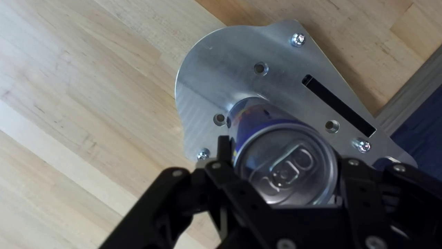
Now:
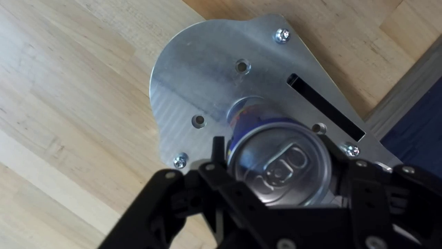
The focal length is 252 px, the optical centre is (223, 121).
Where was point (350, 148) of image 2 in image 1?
[361, 143]
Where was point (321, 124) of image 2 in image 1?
[334, 121]
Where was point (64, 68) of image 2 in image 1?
[96, 72]
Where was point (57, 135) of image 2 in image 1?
[90, 132]
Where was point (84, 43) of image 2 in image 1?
[114, 49]
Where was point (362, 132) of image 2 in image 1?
[373, 129]
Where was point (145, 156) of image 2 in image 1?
[169, 151]
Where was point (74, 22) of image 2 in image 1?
[105, 30]
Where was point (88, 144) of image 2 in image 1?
[118, 141]
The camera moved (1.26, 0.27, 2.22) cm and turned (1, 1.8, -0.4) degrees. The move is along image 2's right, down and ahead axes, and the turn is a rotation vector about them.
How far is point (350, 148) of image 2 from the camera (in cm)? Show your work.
Same point in image 1: (361, 143)
Lens distortion: small
Without the rotation = (361, 143) rotated by (-1, -1.8, 0.4) degrees = (351, 148)
Disparity in x = 351 − 350 = 1 px, too small to triangulate
Estimated depth ≈ 25.8 cm
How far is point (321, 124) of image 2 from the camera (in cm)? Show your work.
Same point in image 1: (334, 121)
Lens distortion: small
Without the rotation = (334, 121) rotated by (-1, -1.8, 0.4) degrees = (325, 126)
Disparity in x = 325 − 321 = 4 px, too small to triangulate
Estimated depth ≈ 25.5 cm
